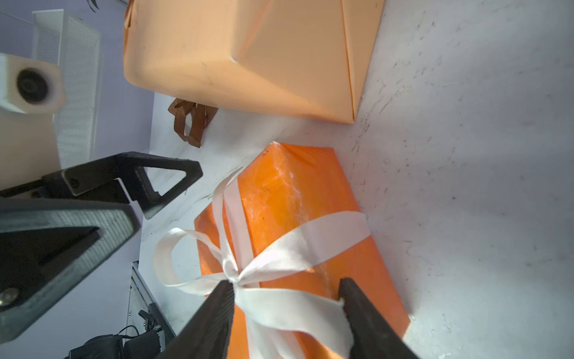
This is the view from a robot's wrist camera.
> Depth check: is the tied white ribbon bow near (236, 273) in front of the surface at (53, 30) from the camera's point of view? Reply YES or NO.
YES
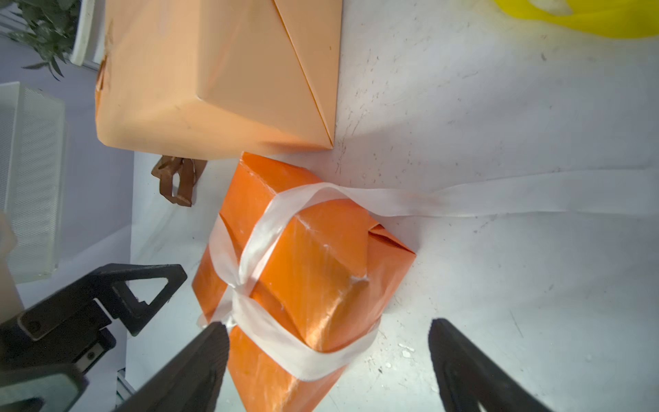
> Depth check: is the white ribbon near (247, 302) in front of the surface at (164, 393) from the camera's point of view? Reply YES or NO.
NO
